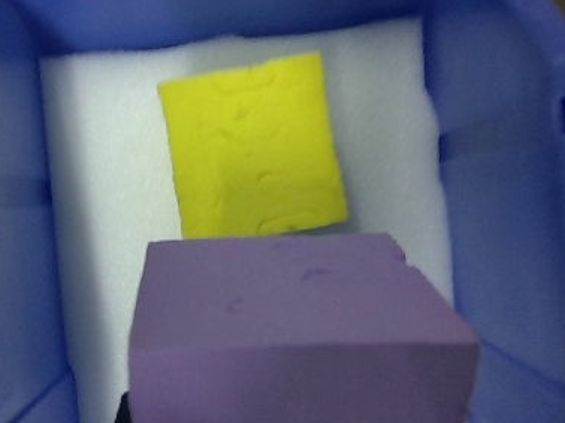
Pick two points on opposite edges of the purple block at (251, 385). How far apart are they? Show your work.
Real size ≈ 5.6 cm
Edge pixels: (129, 385), (473, 385)
Apparent size = 473 - 129 = 344 px
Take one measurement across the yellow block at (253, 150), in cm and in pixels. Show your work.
Real size ≈ 5.7 cm
Edge pixels: (173, 164), (332, 137)
Apparent size = √((332 - 173)² + (164 - 137)²) = 161 px
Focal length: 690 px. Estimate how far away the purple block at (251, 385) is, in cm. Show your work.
Distance = focal length · real size / apparent size = 690 · 5.6 / 344 = 11.2 cm
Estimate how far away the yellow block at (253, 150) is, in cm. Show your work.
Distance = focal length · real size / apparent size = 690 · 5.7 / 161 = 24.4 cm
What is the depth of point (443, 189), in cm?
30.1
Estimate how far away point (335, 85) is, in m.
0.30
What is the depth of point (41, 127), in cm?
30.2
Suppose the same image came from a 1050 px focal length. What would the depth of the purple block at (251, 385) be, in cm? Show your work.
Distance = focal length · real size / apparent size = 1050 · 5.6 / 344 = 17.1 cm
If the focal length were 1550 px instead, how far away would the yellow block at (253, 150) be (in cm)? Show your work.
Distance = focal length · real size / apparent size = 1550 · 5.7 / 161 = 54.9 cm
